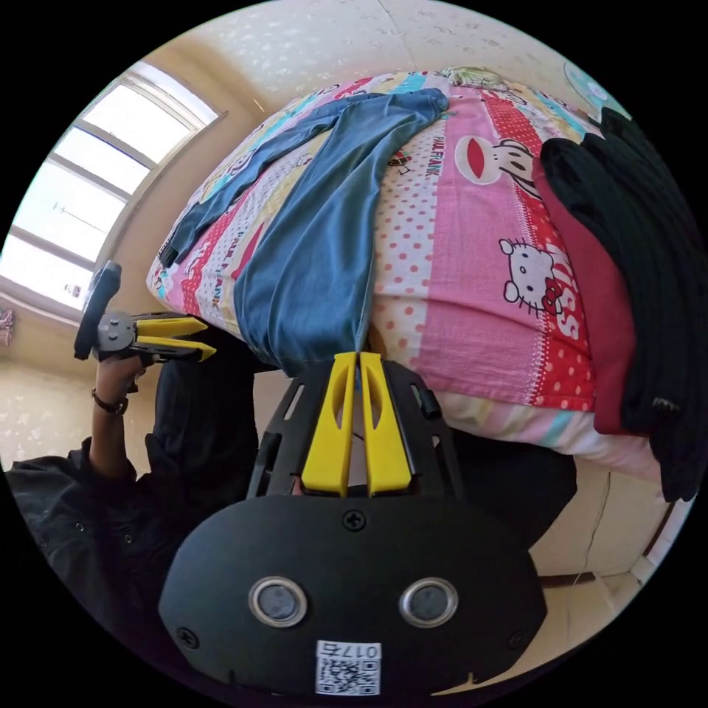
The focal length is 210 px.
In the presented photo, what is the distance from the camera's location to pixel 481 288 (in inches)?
6.31

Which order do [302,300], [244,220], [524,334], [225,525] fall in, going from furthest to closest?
[244,220]
[302,300]
[524,334]
[225,525]

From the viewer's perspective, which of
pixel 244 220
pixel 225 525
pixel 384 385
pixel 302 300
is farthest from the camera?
pixel 244 220

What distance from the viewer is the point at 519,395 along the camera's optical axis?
147 mm

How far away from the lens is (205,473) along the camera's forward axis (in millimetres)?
288

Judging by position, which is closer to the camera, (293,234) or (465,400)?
(465,400)

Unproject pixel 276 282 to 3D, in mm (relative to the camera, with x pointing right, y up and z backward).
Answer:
(-103, 103, -246)

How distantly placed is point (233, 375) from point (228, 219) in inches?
14.67

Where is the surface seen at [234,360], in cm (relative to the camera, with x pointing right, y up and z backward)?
(-28.1, 0.3, -43.5)

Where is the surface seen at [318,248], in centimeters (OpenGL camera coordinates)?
(-4.4, 13.6, -22.7)

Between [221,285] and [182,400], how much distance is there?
0.770 feet

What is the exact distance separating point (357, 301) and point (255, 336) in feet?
0.558

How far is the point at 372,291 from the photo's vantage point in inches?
7.70

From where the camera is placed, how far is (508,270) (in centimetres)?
15.3

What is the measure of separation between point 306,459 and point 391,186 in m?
0.341

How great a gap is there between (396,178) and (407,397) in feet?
1.096

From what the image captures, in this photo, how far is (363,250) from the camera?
20.6cm

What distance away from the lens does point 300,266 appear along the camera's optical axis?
0.757ft

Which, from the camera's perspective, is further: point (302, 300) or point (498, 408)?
point (302, 300)

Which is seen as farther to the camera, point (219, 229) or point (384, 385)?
point (219, 229)

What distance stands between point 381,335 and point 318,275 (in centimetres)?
10.2

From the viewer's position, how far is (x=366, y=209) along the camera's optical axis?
8.66 inches

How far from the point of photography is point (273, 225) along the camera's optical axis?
276 mm
